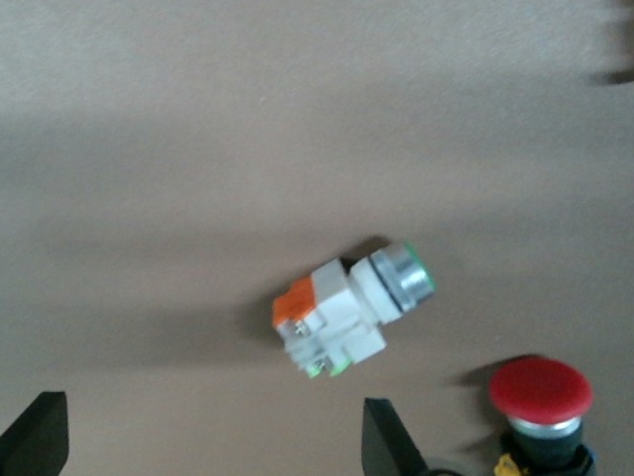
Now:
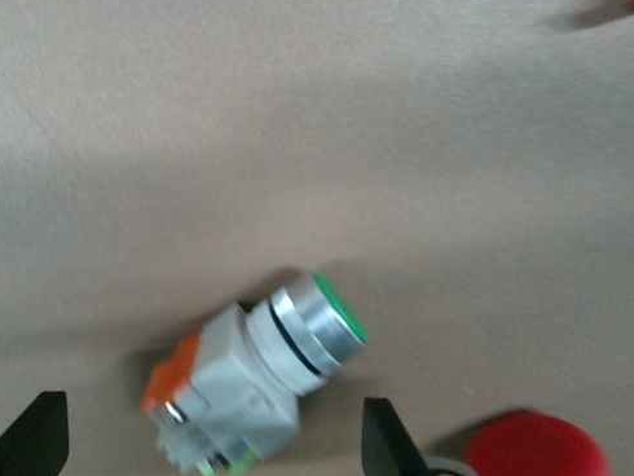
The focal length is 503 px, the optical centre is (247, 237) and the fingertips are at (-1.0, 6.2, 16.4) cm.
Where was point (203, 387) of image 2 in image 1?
[324, 311]
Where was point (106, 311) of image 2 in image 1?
[240, 255]
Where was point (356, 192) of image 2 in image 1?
[428, 173]
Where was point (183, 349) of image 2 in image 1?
[296, 288]
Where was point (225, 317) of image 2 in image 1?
[331, 267]
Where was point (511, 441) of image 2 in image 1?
[524, 374]
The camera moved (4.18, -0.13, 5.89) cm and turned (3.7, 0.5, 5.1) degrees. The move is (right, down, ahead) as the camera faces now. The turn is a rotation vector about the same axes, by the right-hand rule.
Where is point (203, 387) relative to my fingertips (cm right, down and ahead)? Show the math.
Same point in image 1: (324, 311)
Lens distortion: small
With the camera's turn undone = (324, 311) rotated by (-3.7, -0.5, -5.1) degrees = (328, 337)
Disparity in x = 328 - 203 = 125 px
Pixels from centre = 328 - 247 = 81 px
Depth = (focal length · move right - pixels from centre · move ahead) / disparity = (503 · 4.18 - 81 · 5.89) / 125 = (2102.54 - 477.09) / 125 = 1625.45 / 125 = 13.0 cm
Right of the camera = (x - centre x) · depth / focal length = (203 - 247) · 13.0 / 503 = -1.1 cm
Down from the camera = (y - centre y) · depth / focal length = (387 - 237) · 13.0 / 503 = 3.9 cm
Offset = (right, down, depth) - fingertips = (-1.1, 3.9, 13.0) - (-1.0, 6.2, 16.4) = (-0.1, -2.3, -3.4) cm
Would closing now pinch that exact spot? no
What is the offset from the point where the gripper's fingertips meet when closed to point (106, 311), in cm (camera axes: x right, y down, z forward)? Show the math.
Same point in image 1: (240, 255)
Lens distortion: small
With the camera's turn undone = (240, 255) rotated by (-3.7, -0.5, -5.1) degrees = (239, 288)
Disparity in x = 239 - 106 = 133 px
Pixels from centre = 239 - 247 = -8 px
Depth = (focal length · move right - pixels from centre · move ahead) / disparity = (503 · 4.18 - (-8) · 5.89) / 133 = (2102.54 - (-47.12)) / 133 = 2149.66 / 133 = 16.2 cm
Right of the camera = (x - centre x) · depth / focal length = (106 - 247) · 16.2 / 503 = -4.5 cm
Down from the camera = (y - centre y) · depth / focal length = (311 - 237) · 16.2 / 503 = 2.4 cm
Offset = (right, down, depth) - fingertips = (-4.5, 2.4, 16.2) - (-1.0, 6.2, 16.4) = (-3.5, -3.8, -0.2) cm
Would closing now pinch that exact spot? no
